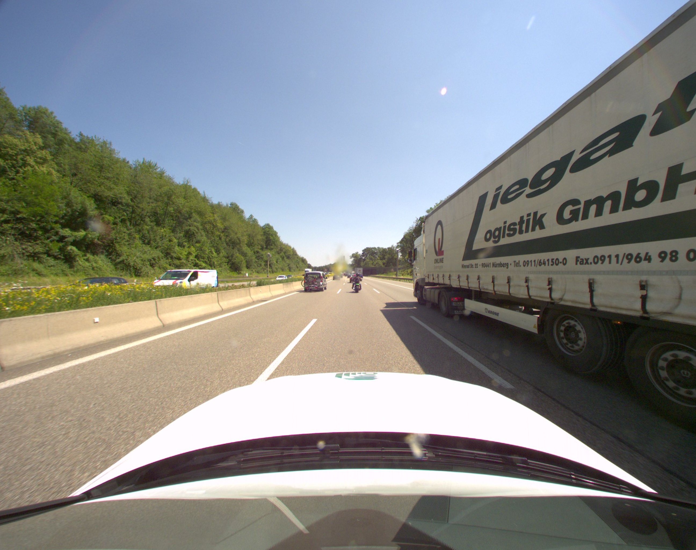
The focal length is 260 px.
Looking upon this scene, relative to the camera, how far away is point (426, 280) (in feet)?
37.9

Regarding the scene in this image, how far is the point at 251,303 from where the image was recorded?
14150mm

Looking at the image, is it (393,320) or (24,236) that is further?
(24,236)

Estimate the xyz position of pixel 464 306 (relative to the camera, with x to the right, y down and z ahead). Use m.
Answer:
(3.51, 1.02, 8.16)

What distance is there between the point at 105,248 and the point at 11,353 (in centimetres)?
4502

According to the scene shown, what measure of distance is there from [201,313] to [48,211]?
115 ft

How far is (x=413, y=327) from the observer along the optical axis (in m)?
7.35

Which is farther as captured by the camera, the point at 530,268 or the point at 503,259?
the point at 503,259

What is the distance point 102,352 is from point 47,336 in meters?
0.93

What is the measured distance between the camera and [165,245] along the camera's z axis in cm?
4975

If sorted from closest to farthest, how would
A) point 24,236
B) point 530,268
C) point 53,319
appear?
point 530,268, point 53,319, point 24,236

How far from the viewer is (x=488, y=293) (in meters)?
7.14

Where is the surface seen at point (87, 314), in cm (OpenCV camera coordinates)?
(-591, 89, 580)

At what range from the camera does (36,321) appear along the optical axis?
4872 millimetres

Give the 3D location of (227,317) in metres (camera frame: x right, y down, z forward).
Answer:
(-4.56, 1.59, 9.43)

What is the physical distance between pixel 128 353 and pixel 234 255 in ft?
261

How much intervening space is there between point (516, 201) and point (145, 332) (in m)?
9.47

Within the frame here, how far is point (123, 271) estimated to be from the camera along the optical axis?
37.5 m

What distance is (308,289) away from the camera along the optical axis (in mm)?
21859

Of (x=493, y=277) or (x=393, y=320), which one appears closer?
(x=493, y=277)

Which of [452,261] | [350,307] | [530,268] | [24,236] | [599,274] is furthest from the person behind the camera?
[24,236]

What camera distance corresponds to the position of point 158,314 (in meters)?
7.82

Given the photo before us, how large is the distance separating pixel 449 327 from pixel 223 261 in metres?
76.2
